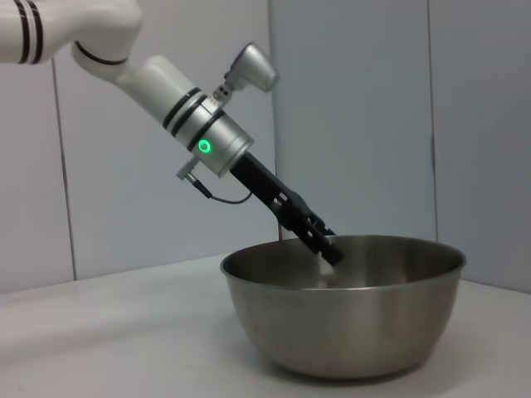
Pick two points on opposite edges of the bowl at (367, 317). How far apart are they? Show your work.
Real size ~ 17.9 cm
Edges: (234, 307), (452, 307)
Size in pixels = 452 - 234 = 218 px
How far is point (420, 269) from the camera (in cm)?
49.7
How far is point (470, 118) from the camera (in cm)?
65.6
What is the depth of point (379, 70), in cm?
77.4
